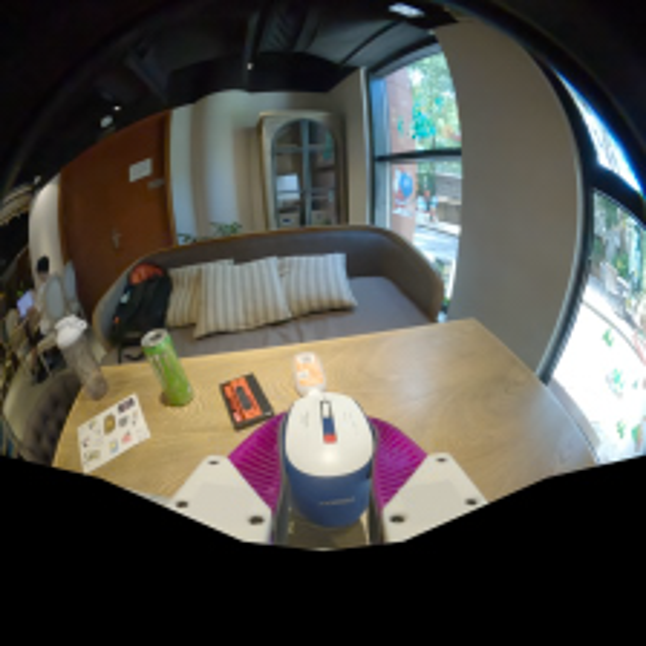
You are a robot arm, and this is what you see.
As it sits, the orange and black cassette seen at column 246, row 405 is 17 mm tall.
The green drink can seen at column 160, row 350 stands 150 mm high.
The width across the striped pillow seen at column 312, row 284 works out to 297 mm.
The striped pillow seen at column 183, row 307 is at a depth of 1174 mm.
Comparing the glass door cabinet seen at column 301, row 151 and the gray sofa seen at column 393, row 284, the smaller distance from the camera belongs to the gray sofa.
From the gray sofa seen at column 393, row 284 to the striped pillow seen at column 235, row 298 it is 823 mm.
